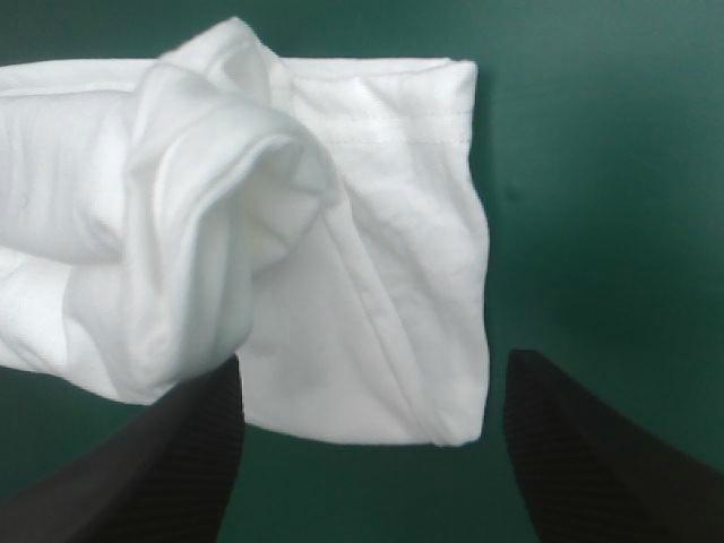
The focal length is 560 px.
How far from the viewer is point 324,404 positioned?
17.7 centimetres

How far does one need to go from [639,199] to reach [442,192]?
4.9 centimetres

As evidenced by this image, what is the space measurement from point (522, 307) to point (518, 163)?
0.133 feet

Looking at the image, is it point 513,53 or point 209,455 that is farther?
point 513,53

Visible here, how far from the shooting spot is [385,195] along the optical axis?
0.16m

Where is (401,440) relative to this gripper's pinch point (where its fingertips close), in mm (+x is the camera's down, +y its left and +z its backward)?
(27, -11, -49)

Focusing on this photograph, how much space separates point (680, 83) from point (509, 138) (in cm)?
4.1

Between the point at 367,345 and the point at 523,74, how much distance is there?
0.290 ft

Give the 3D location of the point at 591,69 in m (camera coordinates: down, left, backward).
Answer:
(-0.044, -0.058, -0.142)

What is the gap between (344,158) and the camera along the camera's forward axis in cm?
16.4

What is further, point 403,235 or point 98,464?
point 403,235

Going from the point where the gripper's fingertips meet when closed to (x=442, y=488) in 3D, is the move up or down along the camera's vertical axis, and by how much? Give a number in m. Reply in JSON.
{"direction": "down", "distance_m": 0.046}

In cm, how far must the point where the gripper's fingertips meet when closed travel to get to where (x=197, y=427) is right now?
4.0

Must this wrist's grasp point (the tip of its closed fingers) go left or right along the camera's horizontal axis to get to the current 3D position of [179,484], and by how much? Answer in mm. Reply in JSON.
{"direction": "left", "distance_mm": 29}

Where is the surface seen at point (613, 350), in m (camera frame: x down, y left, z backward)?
(0.028, -0.067, -0.150)

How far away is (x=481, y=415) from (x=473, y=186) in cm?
6.7

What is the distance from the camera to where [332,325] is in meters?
0.17

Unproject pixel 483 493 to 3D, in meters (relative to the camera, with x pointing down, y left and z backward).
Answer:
(0.077, -0.038, -0.174)

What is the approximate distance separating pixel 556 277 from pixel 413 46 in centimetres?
7.6

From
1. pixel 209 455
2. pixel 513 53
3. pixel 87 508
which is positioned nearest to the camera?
pixel 87 508

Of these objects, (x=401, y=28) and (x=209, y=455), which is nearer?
(x=209, y=455)

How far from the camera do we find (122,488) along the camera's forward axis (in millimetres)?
72

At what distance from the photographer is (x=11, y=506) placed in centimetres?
6.8

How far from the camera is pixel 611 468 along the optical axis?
75mm

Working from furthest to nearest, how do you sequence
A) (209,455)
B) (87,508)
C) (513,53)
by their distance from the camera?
(513,53) > (209,455) > (87,508)

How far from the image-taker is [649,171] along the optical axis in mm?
140

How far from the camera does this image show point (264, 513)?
215 millimetres
